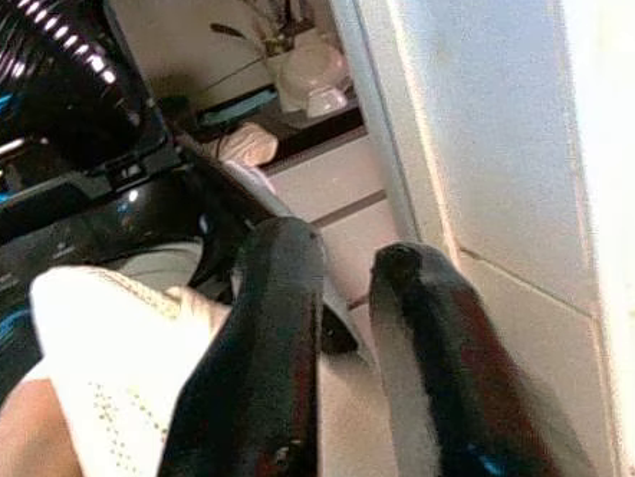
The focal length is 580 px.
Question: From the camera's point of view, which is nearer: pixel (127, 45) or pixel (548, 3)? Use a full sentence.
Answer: Between pixel (548, 3) and pixel (127, 45), the nearer to the camera turns out to be pixel (548, 3).

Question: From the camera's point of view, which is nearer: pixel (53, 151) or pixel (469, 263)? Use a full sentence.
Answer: Between pixel (469, 263) and pixel (53, 151), the nearer to the camera turns out to be pixel (469, 263).

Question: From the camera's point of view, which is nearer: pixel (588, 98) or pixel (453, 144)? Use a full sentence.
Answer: Between pixel (453, 144) and pixel (588, 98), the nearer to the camera turns out to be pixel (588, 98).

